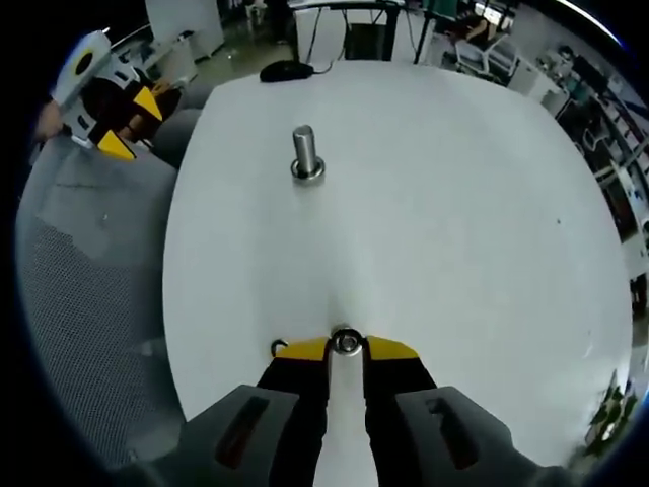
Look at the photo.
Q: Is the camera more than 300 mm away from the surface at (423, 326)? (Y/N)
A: N
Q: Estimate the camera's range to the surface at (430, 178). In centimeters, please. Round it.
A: Approx. 23 cm
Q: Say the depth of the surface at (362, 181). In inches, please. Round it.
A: Approx. 9 in
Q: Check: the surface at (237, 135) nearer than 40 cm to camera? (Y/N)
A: Y
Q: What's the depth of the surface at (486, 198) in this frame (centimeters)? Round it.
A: Approx. 23 cm
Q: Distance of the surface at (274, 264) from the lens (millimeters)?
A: Approx. 193 mm
